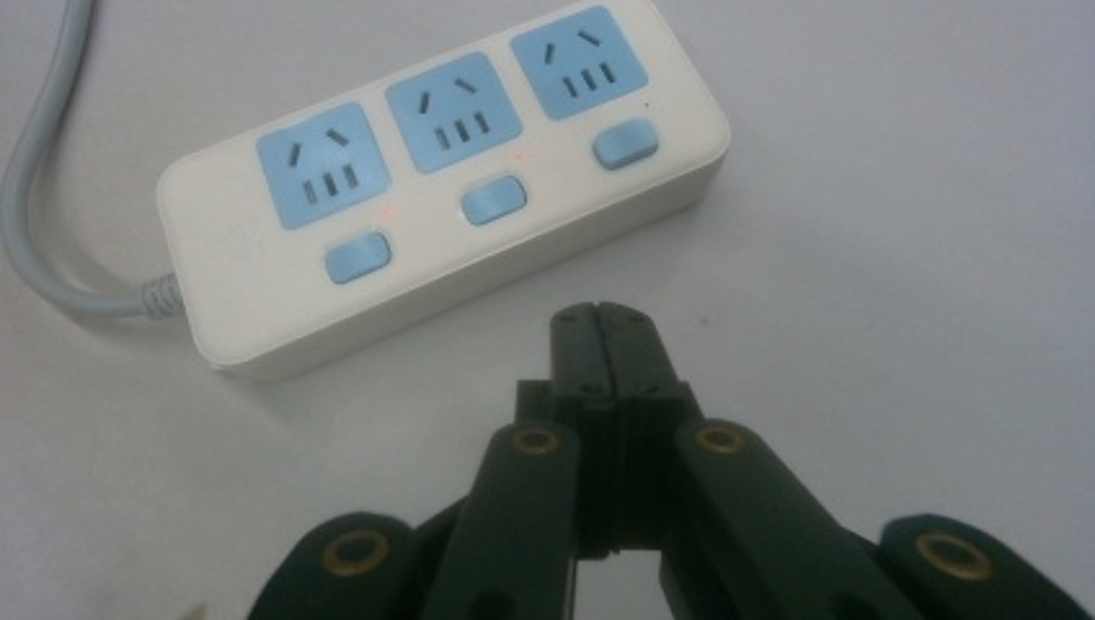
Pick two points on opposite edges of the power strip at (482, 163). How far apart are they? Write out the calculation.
True span ≈ 16.4 cm
Edges: (181, 289), (696, 74)
Apparent span = sqrt((696 - 181)^2 + (289 - 74)^2) = 558 px
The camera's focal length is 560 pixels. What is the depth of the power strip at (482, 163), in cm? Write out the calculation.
Distance = focal length * true span / apparent span = 560 * 16.4 / 558 = 16.5 cm
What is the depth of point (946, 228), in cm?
18.7
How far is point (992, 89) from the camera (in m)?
0.20
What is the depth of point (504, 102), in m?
0.17
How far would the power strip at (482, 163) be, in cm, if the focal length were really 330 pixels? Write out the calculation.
Distance = focal length * true span / apparent span = 330 * 16.4 / 558 = 9.7 cm
